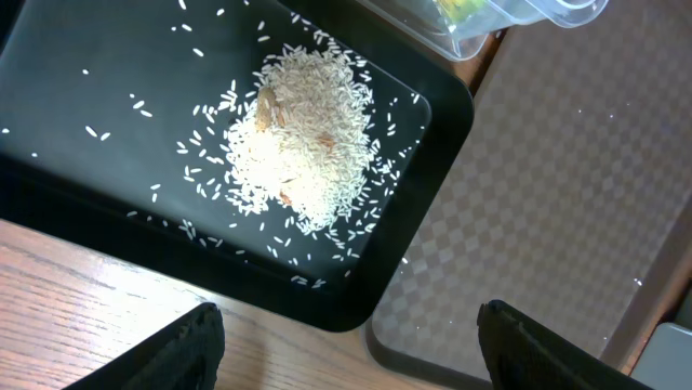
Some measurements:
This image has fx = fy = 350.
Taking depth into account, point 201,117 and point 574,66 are 29.7 centimeters apart.
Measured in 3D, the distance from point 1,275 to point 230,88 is 18.2 centimeters.
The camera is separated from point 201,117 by 22.5 centimeters.
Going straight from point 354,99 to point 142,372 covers 21.5 centimeters.
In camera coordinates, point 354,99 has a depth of 24.8 centimeters.
